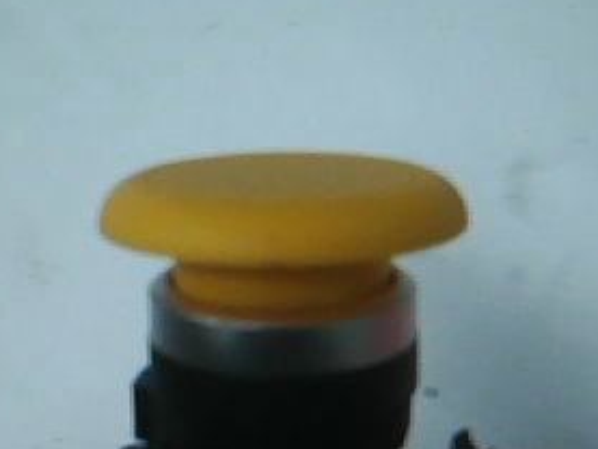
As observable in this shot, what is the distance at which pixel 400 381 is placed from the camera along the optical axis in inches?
4.23

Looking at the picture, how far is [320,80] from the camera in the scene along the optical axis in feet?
0.950

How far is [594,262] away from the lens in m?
0.275

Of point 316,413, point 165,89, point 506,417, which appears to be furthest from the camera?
point 165,89

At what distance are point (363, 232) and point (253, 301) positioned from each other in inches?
0.48

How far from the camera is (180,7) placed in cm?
29.7

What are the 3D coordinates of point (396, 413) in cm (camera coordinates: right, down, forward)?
(1.0, 1.9, 10.9)

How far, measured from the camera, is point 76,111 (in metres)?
0.299

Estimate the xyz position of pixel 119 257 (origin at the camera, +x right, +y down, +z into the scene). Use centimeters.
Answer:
(-5.0, 0.9, 29.4)

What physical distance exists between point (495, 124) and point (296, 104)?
53mm

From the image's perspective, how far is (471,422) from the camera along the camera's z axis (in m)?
0.277

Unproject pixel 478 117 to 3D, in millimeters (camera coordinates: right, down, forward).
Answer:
(47, -28, 283)

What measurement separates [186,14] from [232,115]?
0.103 ft

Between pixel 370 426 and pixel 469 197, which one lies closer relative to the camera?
pixel 370 426

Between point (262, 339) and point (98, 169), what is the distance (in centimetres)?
20.7

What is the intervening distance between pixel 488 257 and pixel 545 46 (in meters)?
0.057

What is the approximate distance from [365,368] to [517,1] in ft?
0.660

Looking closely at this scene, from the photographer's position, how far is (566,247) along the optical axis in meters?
0.277

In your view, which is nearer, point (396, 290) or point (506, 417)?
point (396, 290)

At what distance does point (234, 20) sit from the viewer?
11.60 inches

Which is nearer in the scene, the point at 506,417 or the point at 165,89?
the point at 506,417

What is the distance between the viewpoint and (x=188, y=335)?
0.101 meters

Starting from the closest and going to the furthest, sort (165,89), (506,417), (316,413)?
(316,413) → (506,417) → (165,89)
